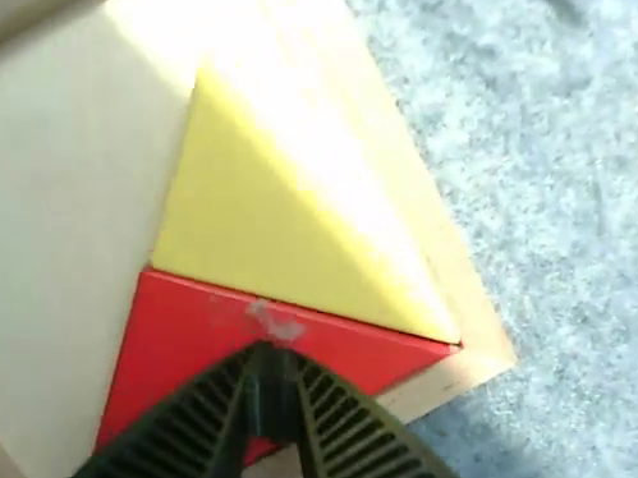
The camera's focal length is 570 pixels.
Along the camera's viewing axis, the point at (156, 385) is 12.3 centimeters out.
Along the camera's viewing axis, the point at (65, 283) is 12.1 centimeters out.
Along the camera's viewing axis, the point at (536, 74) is 12.4 centimeters out.
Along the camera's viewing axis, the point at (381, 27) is 11.9 centimeters out.
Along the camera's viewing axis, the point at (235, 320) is 11.9 centimeters out.
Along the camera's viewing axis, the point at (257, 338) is 12.1 centimeters out.
